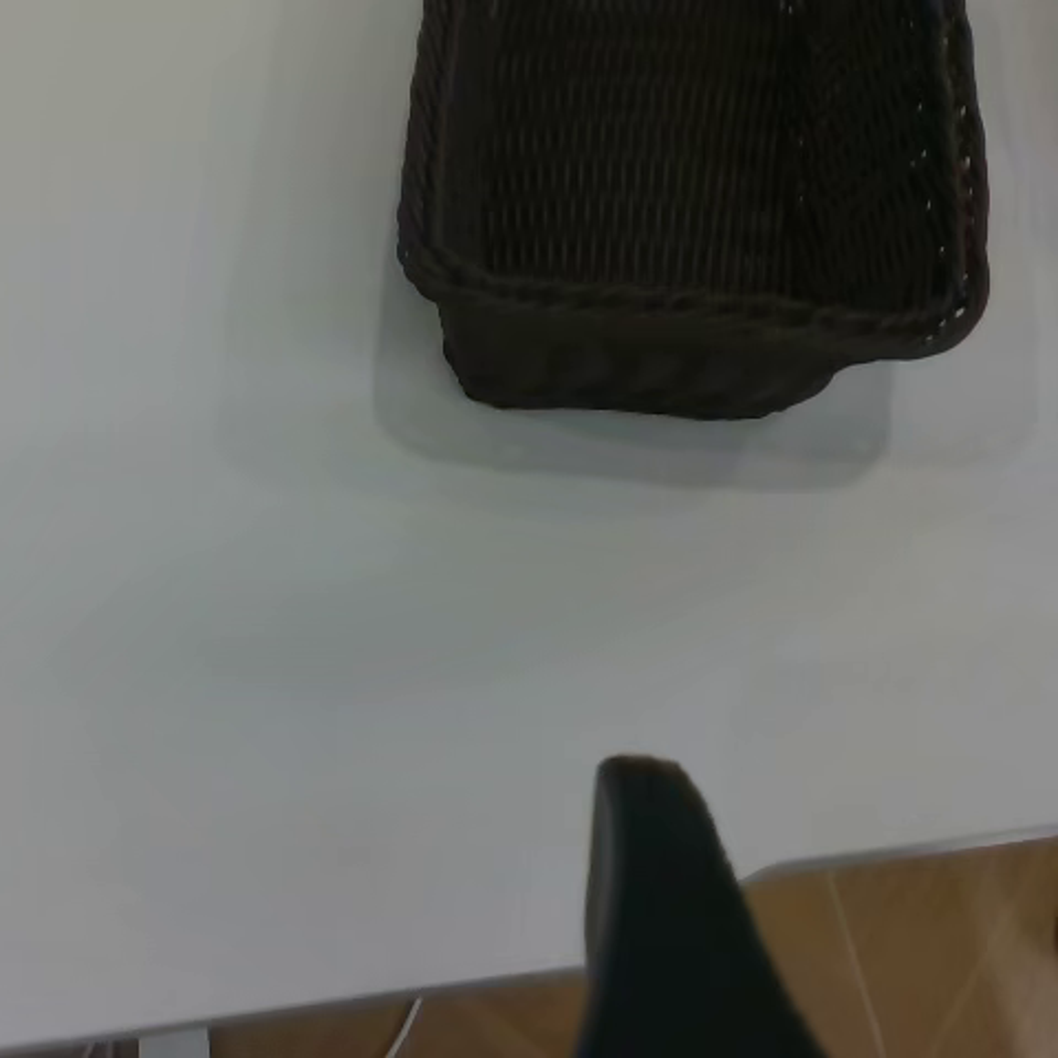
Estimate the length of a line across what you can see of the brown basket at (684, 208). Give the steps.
Physical span ~ 19.6 cm
Opposite edges: (400, 209), (986, 209)
Span in the image = 986 - 400 = 586 px
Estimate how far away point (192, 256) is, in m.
0.587
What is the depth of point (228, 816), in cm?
47.9
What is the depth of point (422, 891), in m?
0.464
